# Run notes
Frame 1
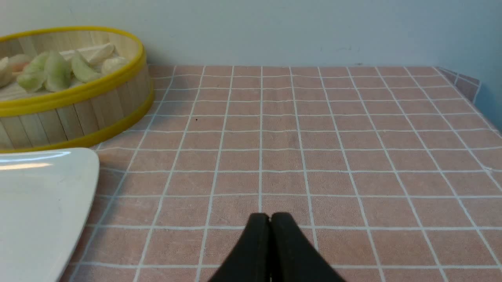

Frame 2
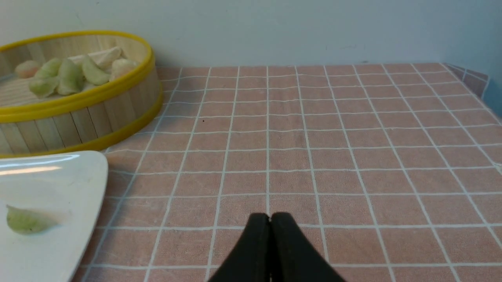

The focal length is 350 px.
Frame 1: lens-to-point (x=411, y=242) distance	30.0 centimeters.
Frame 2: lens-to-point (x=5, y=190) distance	36.1 centimeters.
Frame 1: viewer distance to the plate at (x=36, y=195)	34.4 centimeters.
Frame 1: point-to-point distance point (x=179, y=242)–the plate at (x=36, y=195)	15.7 centimeters.
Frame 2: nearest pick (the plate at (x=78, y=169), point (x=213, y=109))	The plate at (x=78, y=169).
